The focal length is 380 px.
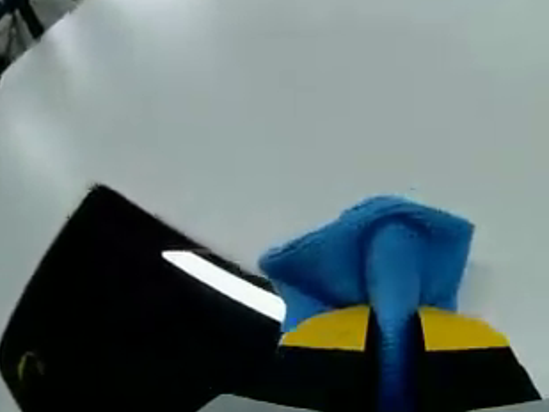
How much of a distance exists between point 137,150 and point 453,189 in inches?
8.25

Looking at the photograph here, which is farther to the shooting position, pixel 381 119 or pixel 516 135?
pixel 381 119

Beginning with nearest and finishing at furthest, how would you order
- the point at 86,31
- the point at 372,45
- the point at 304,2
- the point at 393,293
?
the point at 393,293, the point at 372,45, the point at 304,2, the point at 86,31

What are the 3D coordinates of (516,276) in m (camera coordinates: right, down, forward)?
(0.099, 0.034, 0.133)

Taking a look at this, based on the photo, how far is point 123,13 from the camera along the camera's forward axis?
1.491ft

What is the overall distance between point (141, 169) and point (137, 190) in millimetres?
18

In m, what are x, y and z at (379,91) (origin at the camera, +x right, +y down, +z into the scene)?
(0.064, -0.071, 0.216)

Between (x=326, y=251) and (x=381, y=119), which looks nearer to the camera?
(x=326, y=251)

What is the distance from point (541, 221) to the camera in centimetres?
14.0

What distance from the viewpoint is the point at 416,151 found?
0.184 meters

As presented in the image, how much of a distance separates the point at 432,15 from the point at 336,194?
0.595 ft

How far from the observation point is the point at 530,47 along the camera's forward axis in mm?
199

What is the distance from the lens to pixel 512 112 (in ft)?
0.577

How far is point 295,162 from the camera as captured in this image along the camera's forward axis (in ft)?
0.674

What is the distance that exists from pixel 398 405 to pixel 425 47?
22.9cm

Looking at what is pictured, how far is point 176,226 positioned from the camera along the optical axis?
20.7 centimetres

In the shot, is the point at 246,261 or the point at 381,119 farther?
the point at 381,119

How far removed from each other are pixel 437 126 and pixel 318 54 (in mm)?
113

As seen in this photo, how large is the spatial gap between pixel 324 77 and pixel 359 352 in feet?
0.647

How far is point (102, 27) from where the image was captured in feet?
1.474

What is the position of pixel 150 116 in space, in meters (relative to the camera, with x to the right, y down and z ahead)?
(-0.100, -0.065, 0.277)

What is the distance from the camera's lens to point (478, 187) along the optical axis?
0.528ft

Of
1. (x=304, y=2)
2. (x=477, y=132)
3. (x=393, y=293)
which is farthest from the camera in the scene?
(x=304, y=2)
